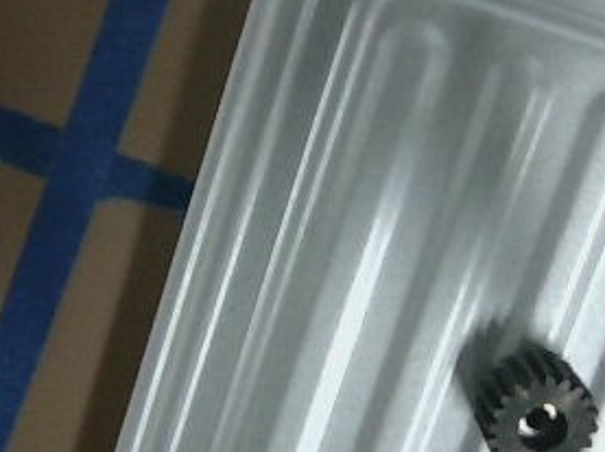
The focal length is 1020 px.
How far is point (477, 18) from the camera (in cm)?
18.4
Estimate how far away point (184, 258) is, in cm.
18.9
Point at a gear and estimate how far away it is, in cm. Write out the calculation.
Position in the image: (534, 409)
Opposite edges: (488, 444), (581, 382)
Span in pixels = √((581 - 488)² + (444 - 382)²) = 112 px
True span ≈ 2.1 cm
Depth = focal length × true span / span in pixels = 1020 × 2.1 / 112 = 19.1 cm
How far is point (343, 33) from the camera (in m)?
0.183
